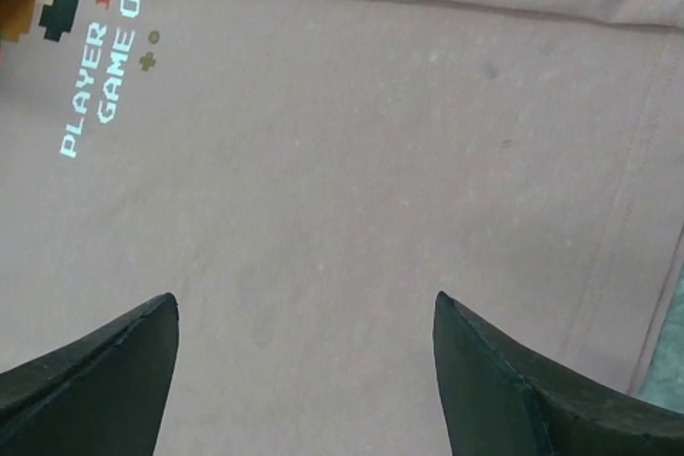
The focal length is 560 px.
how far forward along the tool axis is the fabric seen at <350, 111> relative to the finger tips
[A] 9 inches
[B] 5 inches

B

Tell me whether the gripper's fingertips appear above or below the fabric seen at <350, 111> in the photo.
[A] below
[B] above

A

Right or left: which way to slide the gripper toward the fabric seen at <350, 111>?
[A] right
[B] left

A

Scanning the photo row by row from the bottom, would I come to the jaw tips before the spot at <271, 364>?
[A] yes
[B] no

B

